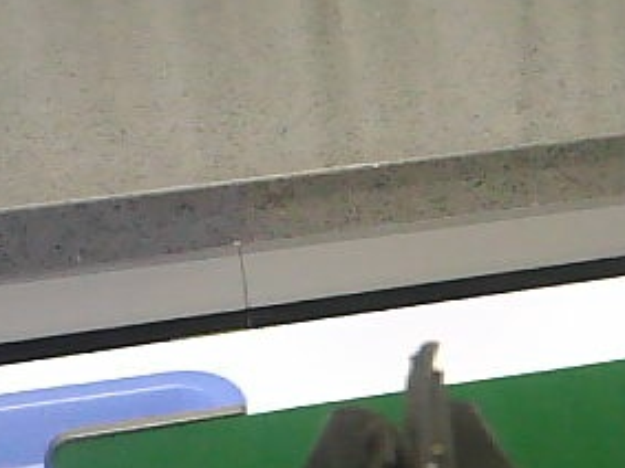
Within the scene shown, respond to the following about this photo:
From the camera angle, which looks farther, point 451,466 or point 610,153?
point 610,153

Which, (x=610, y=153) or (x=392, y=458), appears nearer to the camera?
(x=392, y=458)

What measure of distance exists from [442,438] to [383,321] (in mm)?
528

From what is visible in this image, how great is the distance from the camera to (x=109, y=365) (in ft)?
2.025

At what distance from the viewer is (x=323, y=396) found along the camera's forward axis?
1.874 ft

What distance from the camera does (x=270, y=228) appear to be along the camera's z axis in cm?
60.6

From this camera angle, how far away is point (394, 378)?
578mm

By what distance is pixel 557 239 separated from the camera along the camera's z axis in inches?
24.67

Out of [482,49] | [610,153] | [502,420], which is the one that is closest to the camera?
[502,420]

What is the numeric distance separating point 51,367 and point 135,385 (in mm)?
99

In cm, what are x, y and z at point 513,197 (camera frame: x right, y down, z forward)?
(11.4, -2.1, 60.8)

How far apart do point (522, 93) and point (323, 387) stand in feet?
0.760

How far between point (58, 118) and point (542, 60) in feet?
1.048

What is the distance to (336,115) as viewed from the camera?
0.662 metres

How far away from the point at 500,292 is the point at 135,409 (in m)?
0.229

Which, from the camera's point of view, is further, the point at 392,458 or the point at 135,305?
the point at 135,305

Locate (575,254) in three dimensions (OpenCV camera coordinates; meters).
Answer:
(0.156, 0.013, 0.634)

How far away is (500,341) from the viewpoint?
0.597 meters

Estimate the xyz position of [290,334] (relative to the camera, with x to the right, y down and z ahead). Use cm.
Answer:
(-1.3, 5.8, 62.8)

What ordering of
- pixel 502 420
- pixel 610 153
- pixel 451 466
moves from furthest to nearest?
1. pixel 610 153
2. pixel 502 420
3. pixel 451 466

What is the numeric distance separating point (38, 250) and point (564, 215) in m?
0.294

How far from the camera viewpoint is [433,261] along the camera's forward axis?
629 millimetres

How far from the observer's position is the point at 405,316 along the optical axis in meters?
0.631
